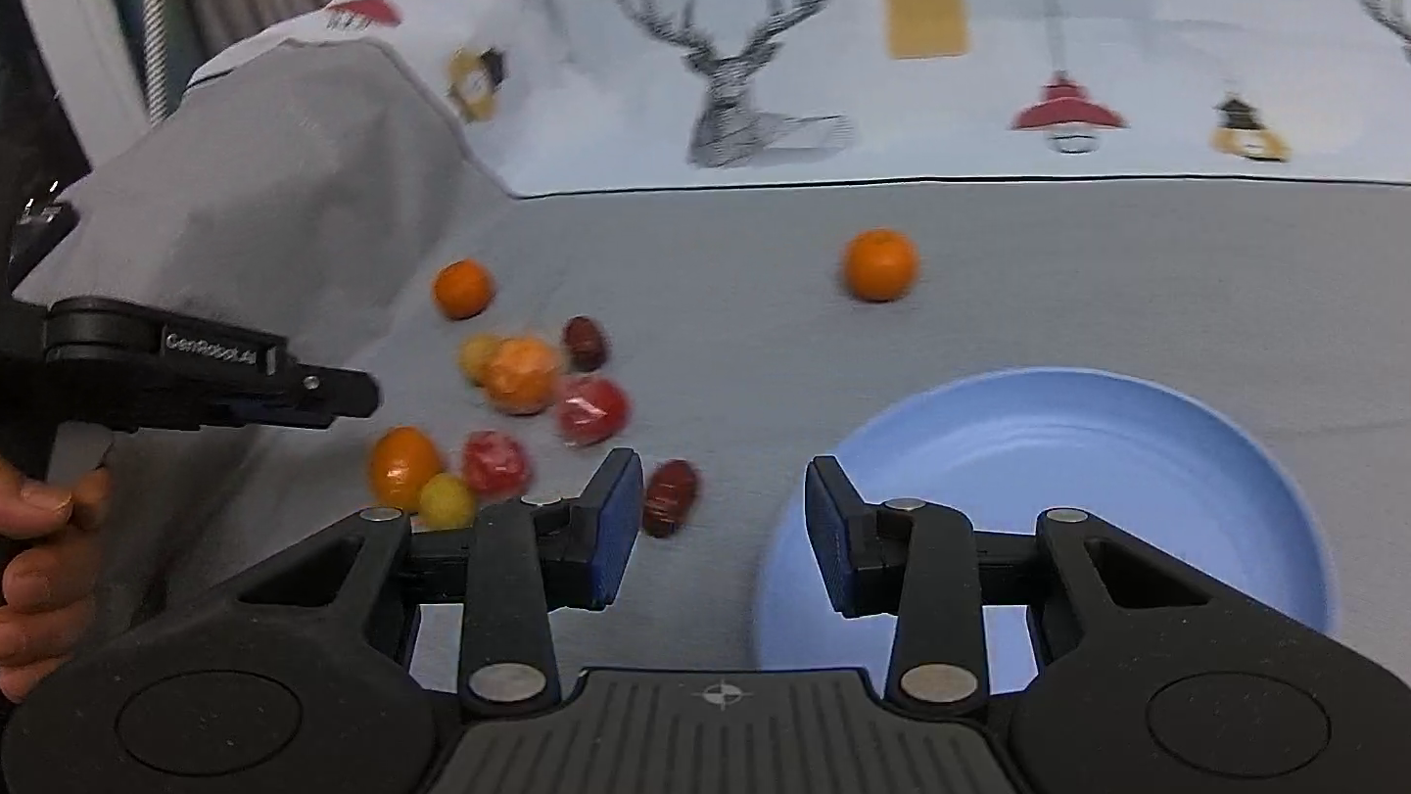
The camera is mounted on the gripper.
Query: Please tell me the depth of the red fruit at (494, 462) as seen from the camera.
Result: ~30.0cm
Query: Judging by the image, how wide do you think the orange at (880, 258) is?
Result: ~3.9cm
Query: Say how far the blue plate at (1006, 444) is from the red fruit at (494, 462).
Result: ~21.3cm
